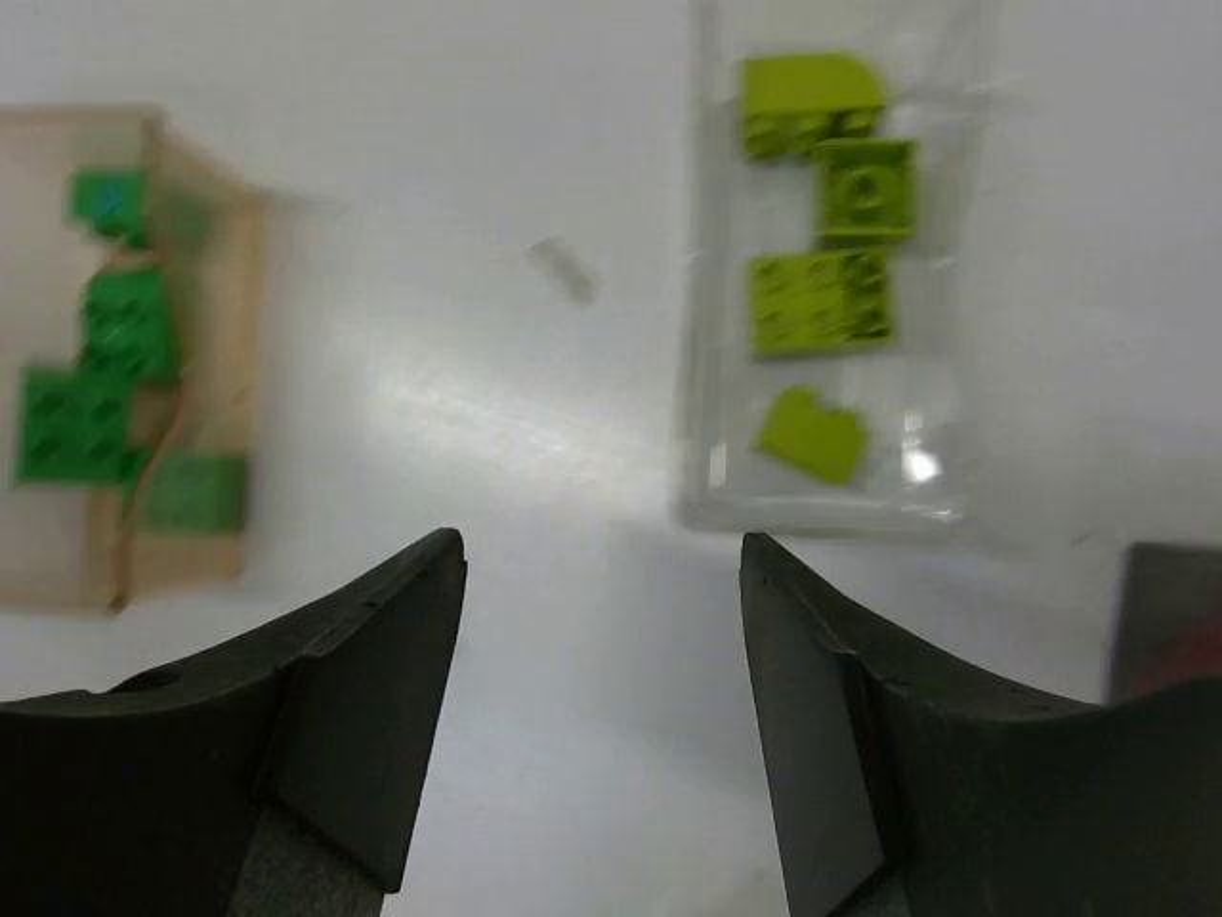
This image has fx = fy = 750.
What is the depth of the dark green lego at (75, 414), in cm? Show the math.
Actual span ≈ 3.9 cm
Opposite edges: (71, 481), (79, 373)
Span in pixels = √((79 - 71)² + (481 - 373)²) = 108 px
Depth = focal length · actual span / span in pixels = 750 · 3.9 / 108 = 27.1 cm
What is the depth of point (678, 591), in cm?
26.9
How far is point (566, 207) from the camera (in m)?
0.281
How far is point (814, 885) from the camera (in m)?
0.090
